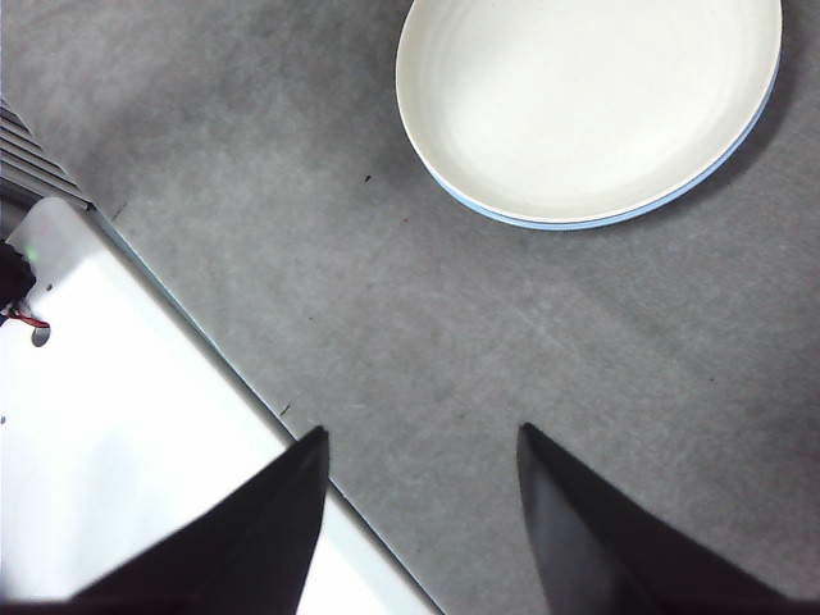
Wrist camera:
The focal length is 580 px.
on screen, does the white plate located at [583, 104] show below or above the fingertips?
Above.
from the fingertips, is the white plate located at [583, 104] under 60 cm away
Yep.
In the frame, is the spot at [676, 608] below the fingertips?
Yep.
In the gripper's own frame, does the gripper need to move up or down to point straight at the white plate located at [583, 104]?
Up.
